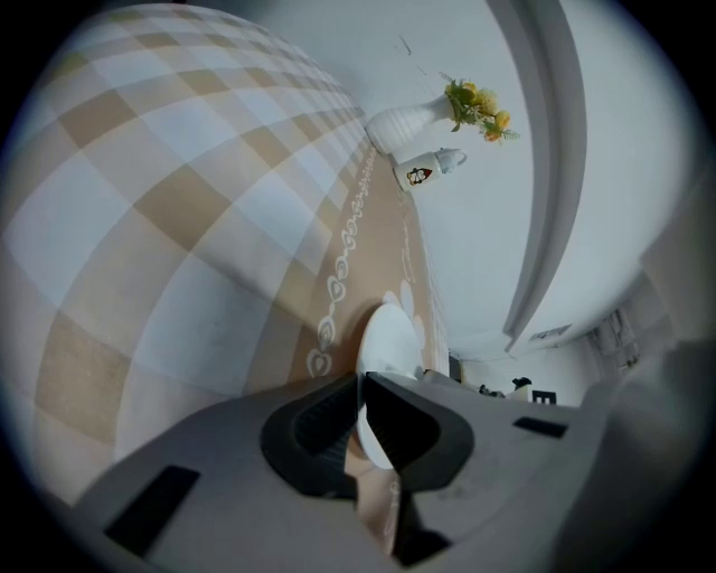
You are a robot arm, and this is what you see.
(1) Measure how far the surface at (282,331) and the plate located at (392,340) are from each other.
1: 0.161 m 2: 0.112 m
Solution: 2
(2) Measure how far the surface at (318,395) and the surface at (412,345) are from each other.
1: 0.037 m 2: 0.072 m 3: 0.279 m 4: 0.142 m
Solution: 4
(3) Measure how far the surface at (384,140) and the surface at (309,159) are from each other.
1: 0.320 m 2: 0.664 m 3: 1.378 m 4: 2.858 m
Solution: 1
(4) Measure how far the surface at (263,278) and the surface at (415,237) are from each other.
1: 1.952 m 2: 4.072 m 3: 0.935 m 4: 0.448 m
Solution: 4
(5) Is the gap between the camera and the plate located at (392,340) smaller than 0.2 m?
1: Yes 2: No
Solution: 1
